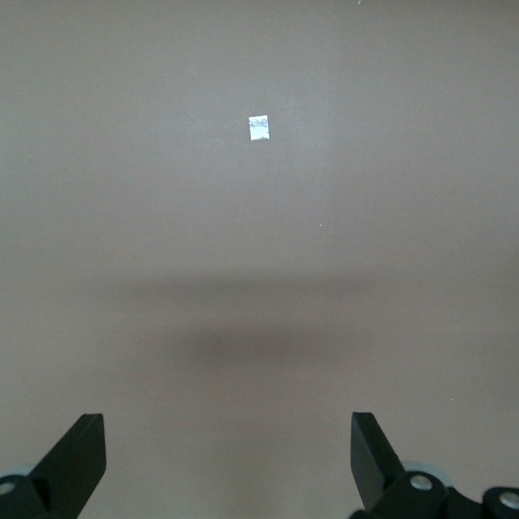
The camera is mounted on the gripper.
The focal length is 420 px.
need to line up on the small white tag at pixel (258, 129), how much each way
Right 1.6 cm / up 20.3 cm.
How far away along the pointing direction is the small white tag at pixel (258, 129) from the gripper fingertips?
39.6 cm.
